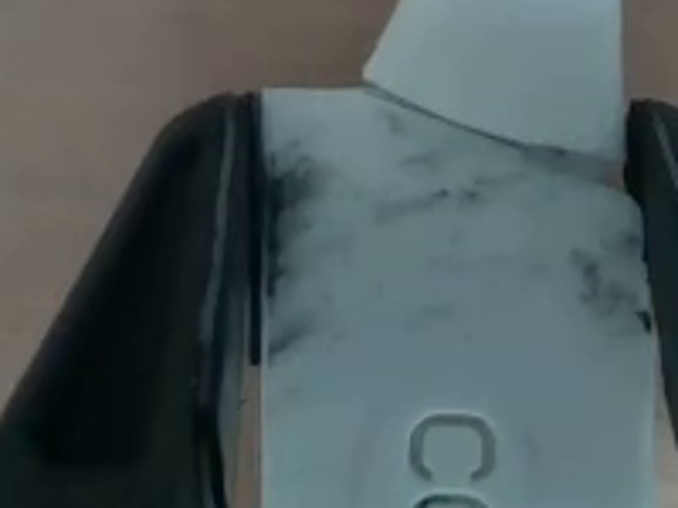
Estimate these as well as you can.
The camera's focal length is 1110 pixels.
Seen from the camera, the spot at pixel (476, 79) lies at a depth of 0.12 meters.
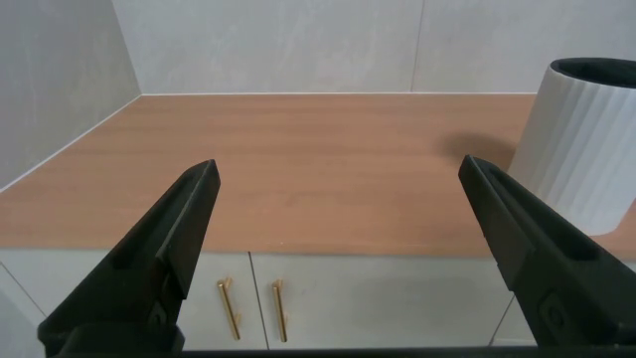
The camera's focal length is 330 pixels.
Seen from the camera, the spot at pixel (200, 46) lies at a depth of 0.86 meters.
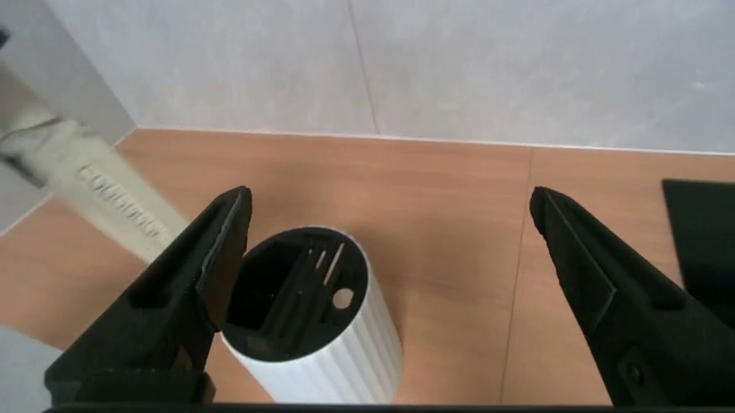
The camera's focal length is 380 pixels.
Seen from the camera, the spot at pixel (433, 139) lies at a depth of 0.77 meters.
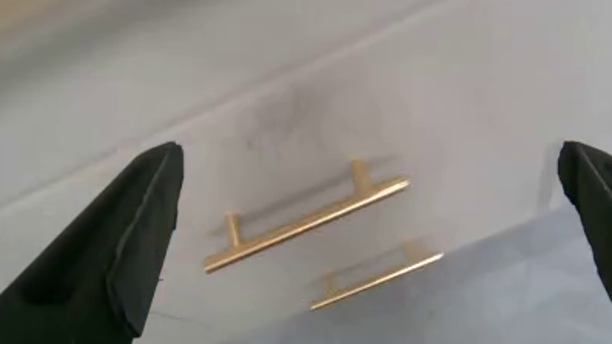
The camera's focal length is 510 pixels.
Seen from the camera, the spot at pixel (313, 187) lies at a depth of 0.33 meters.
